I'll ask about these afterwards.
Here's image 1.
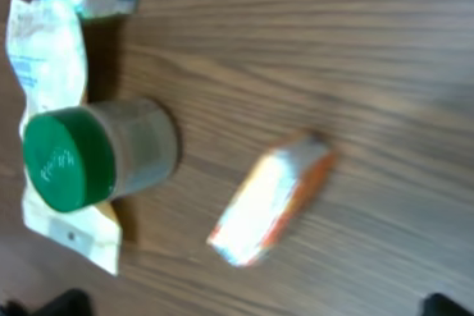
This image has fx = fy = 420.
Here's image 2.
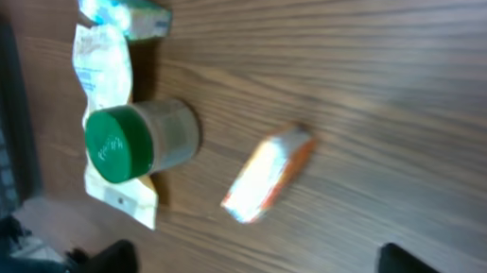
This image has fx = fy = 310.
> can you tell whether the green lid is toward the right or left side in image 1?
left
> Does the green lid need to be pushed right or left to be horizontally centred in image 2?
right
